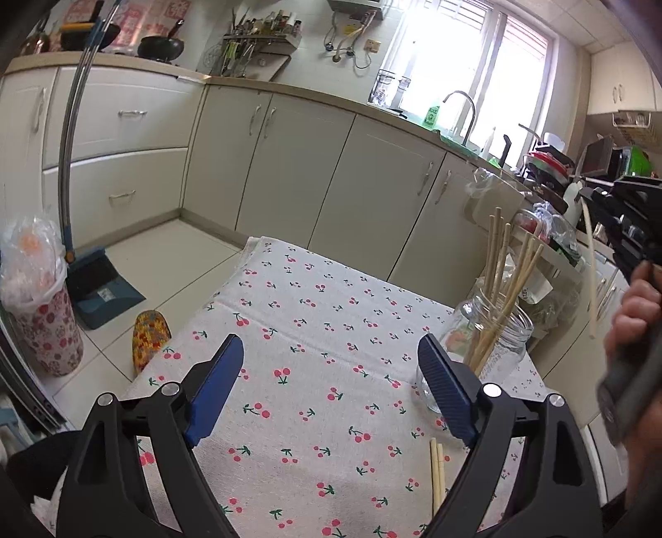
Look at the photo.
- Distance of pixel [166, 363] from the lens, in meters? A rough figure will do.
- Maybe 0.16 meters.
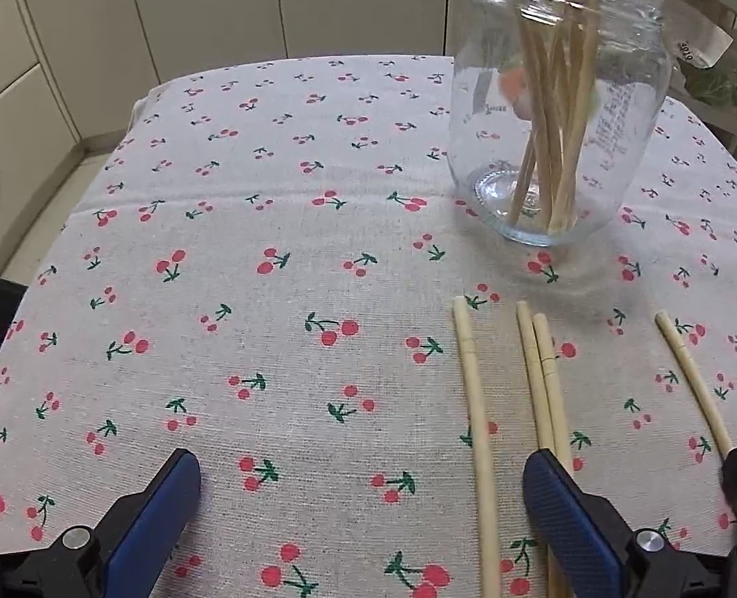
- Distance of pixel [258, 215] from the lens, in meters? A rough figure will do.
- Maybe 0.18 meters.
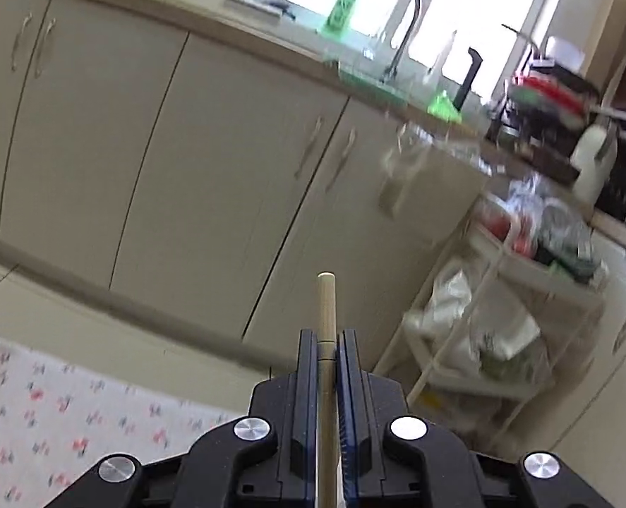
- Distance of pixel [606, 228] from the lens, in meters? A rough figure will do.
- Maybe 0.97 meters.
